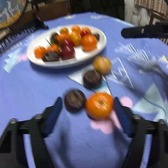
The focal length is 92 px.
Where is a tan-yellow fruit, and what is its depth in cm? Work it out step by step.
Location: (102, 64)
Opposite edges: (94, 58), (110, 70)
Size in pixels = sqrt((110 - 94)^2 + (70 - 58)^2) = 20 px
Real size: about 4.4 cm
Distance from the camera = focal length * real size / size in pixels = 92 * 4.4 / 20 = 20.2 cm
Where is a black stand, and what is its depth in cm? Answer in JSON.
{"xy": [37, 23], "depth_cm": 44.9}
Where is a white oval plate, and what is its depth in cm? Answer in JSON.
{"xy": [100, 36], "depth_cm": 28.4}
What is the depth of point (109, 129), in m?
0.128
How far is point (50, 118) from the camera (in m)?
0.078
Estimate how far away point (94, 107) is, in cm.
12.6
